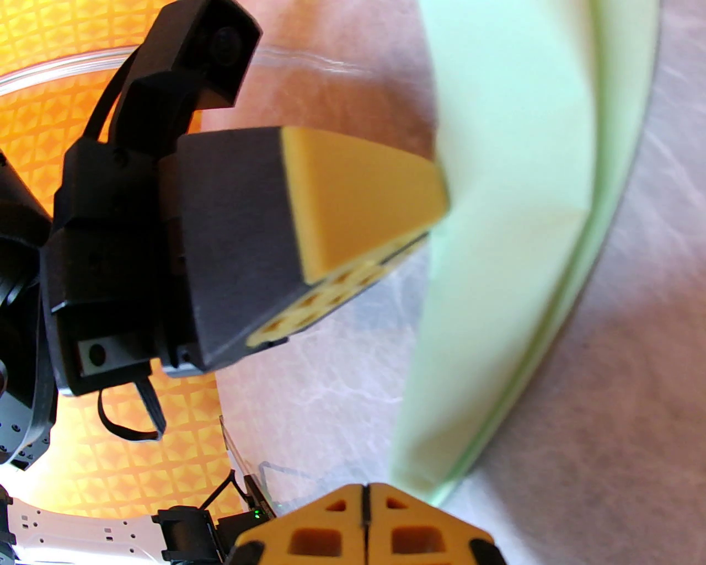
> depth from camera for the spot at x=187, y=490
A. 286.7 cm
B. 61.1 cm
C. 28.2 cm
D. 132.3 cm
B
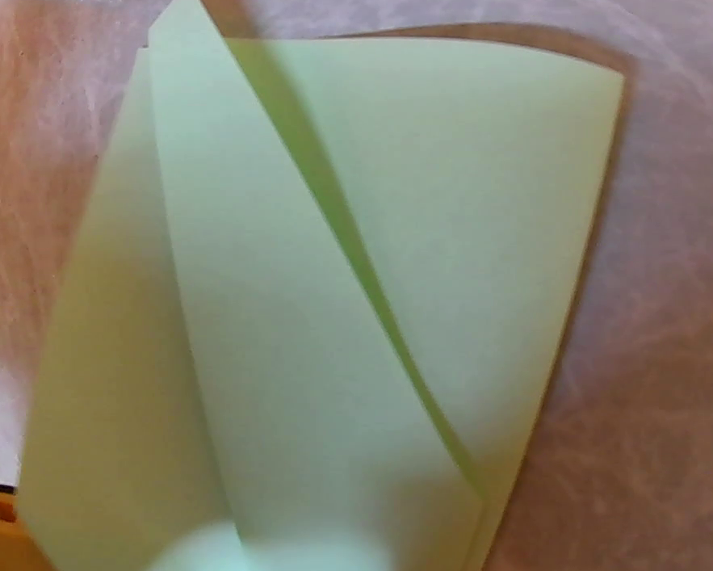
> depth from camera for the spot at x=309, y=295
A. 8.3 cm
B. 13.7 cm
A
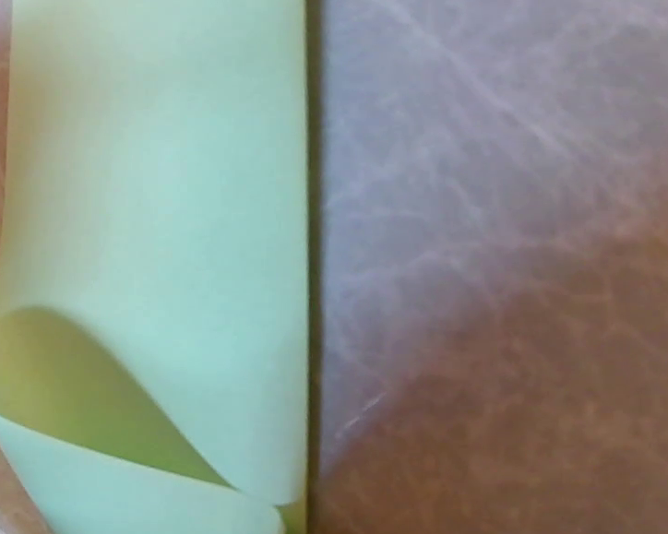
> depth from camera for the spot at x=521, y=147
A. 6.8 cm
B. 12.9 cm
A
